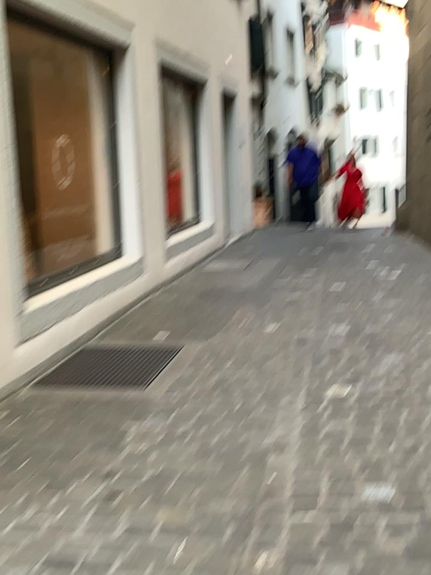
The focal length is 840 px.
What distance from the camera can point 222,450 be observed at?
3.36 m

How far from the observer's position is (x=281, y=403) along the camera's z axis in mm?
3952

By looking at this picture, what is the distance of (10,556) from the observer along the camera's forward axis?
2.55 m

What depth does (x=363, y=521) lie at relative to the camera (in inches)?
106

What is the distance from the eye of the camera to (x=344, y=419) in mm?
3657

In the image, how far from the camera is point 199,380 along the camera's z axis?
442 cm

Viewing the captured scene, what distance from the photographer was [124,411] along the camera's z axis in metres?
3.93

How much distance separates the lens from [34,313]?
485 centimetres

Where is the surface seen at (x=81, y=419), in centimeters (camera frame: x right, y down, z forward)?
(-61, 60, 382)

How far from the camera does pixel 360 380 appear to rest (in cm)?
424
